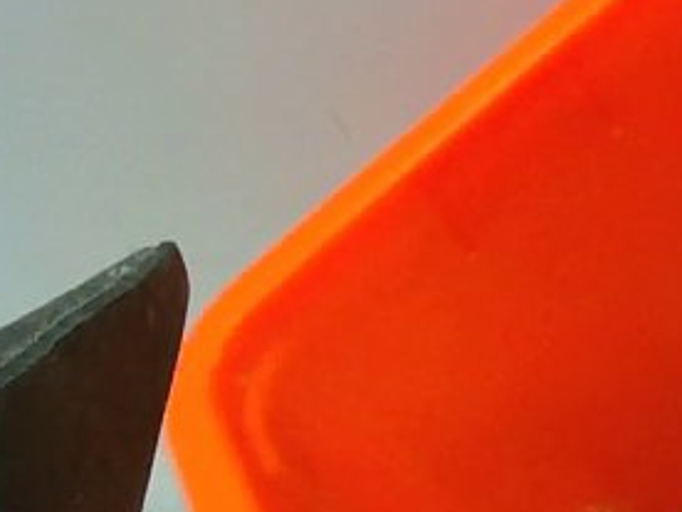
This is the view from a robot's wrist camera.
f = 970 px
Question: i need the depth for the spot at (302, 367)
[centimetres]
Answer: About 34.1 cm.

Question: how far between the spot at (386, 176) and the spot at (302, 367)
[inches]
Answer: About 2.8 in.

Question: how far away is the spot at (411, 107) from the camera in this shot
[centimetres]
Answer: About 44.8 cm.

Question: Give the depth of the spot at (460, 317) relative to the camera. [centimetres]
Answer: About 36.5 cm.

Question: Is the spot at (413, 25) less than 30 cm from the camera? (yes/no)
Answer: No.

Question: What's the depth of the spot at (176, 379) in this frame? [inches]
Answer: About 12.9 in.

